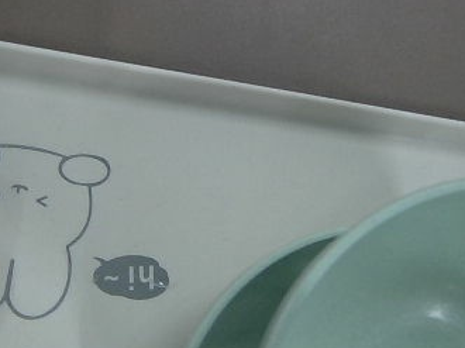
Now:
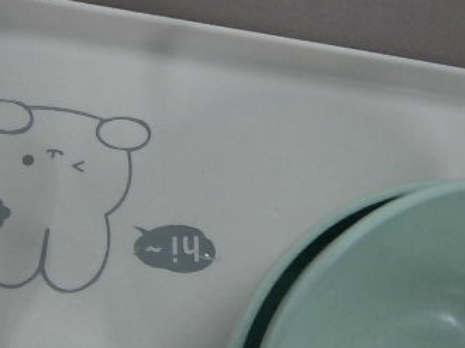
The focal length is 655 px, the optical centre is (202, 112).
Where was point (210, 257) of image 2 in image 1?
[164, 284]
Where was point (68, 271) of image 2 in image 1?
[31, 298]
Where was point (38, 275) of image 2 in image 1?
[4, 303]
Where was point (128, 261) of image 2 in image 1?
[88, 289]
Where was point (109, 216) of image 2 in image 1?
[70, 247]
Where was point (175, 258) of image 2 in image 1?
[131, 286]
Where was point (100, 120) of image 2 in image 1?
[63, 157]
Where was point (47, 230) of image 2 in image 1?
[12, 261]
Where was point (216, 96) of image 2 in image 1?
[171, 134]
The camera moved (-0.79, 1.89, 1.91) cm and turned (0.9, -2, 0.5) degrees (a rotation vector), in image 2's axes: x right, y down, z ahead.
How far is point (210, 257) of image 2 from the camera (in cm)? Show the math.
Match in image 1: (164, 284)
Lens distortion: small
With the camera's turn undone = (164, 284) rotated by (-0.9, 2, -0.5) degrees = (188, 295)
Disparity in y = 295 - 257 = 38 px
Pixels from centre = 295 - 112 = 183 px
Depth = (focal length * move down - pixels from centre * move ahead) / disparity = (655 * 1.89 - 183 * 1.91) / 38 = (1237.95 - 349.53) / 38 = 888.42 / 38 = 23.4 cm
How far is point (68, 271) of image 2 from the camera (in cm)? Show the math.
Match in image 1: (31, 298)
Lens distortion: small
With the camera's turn undone = (31, 298) rotated by (-0.9, 2, -0.5) degrees = (56, 309)
Disparity in y = 309 - 271 = 38 px
Pixels from centre = 309 - 112 = 197 px
Depth = (focal length * move down - pixels from centre * move ahead) / disparity = (655 * 1.89 - 197 * 1.91) / 38 = (1237.95 - 376.27) / 38 = 861.68 / 38 = 22.7 cm
